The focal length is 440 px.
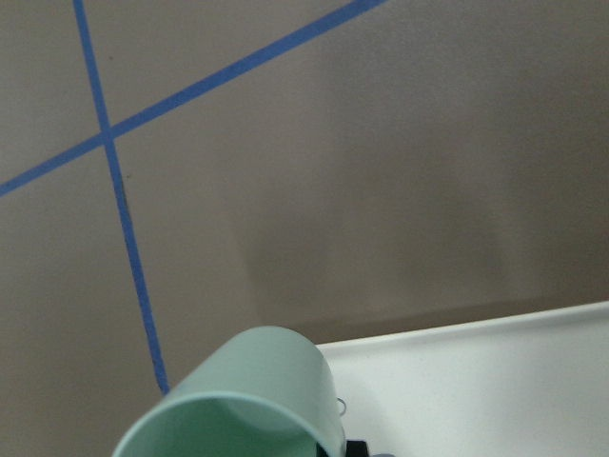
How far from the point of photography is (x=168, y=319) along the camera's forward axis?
1.052 feet

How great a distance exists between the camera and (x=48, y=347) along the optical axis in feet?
1.182

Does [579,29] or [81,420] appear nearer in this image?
[579,29]

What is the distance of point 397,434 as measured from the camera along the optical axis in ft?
0.866

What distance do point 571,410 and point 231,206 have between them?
233mm

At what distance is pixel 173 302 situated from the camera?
0.319 metres

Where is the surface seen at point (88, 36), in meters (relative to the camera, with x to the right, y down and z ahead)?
(-0.168, -0.148, 0.340)

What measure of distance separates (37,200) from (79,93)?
0.095 metres

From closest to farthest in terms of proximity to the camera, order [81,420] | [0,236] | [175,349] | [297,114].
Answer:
[297,114], [175,349], [81,420], [0,236]

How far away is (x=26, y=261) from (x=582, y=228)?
40.5 cm

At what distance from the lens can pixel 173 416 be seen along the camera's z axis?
0.167 m

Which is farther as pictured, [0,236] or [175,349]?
[0,236]

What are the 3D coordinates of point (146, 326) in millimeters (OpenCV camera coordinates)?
(-118, 74, 328)

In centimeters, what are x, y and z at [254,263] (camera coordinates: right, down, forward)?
(-3.4, 2.5, 29.7)

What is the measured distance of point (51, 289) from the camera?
35.8 centimetres

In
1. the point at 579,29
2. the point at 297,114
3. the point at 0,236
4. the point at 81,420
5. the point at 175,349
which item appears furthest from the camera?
the point at 0,236

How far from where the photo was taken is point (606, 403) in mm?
228

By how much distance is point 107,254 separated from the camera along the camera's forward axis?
33.9 centimetres

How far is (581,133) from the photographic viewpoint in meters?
0.232

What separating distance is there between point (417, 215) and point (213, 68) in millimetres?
171

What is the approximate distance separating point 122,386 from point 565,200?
32.8cm

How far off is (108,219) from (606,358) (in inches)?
13.21

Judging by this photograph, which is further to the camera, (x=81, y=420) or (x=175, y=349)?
(x=81, y=420)
